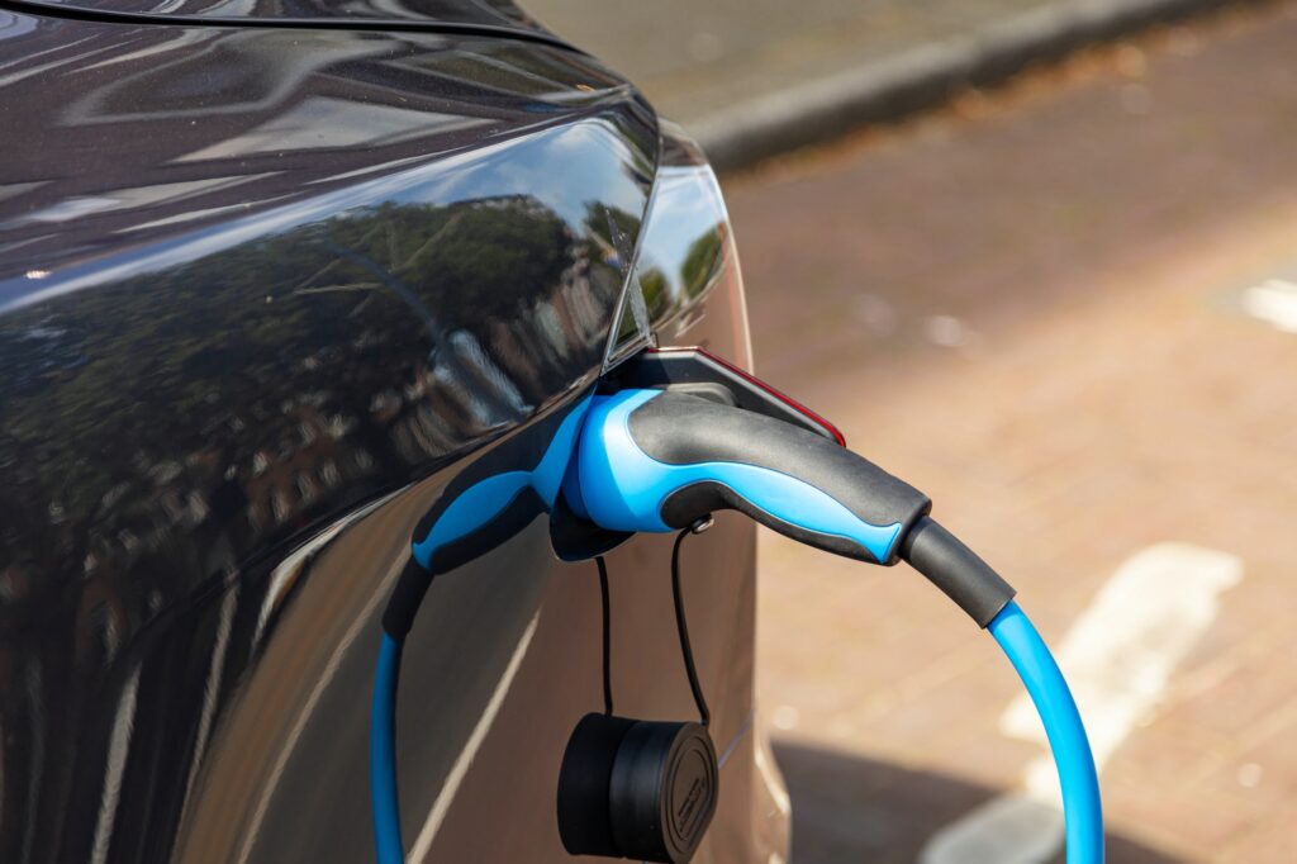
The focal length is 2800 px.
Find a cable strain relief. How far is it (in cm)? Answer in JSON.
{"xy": [956, 571], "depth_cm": 122.0}
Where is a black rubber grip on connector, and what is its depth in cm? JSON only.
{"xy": [773, 452], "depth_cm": 122.9}
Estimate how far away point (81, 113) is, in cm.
122.2
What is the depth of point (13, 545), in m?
1.026
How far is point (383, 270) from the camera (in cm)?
118.4
